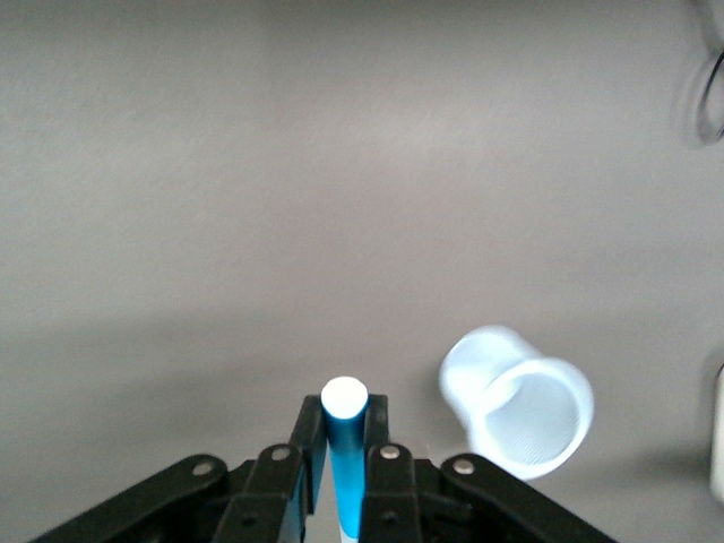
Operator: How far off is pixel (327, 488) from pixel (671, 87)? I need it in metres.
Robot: 0.478 metres.
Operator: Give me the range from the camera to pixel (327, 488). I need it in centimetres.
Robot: 40.5 centimetres.
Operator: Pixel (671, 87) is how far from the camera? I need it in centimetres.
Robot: 38.6 centimetres.
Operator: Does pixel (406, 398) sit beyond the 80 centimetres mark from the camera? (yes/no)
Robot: No.
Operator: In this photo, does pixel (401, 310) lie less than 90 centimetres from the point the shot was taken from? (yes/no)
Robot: Yes.
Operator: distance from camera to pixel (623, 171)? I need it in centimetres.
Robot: 39.4 centimetres.
